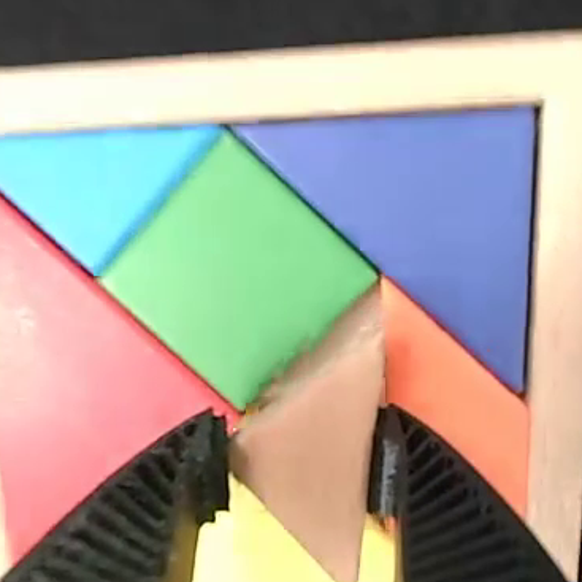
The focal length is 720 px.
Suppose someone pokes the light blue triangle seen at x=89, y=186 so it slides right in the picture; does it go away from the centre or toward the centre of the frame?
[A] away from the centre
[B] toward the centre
B
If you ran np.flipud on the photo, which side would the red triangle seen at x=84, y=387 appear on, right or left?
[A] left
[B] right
A
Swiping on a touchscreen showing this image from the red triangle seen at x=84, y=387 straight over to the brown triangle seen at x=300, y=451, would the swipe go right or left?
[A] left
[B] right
B
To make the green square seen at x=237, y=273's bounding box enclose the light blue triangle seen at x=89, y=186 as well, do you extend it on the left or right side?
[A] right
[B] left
B
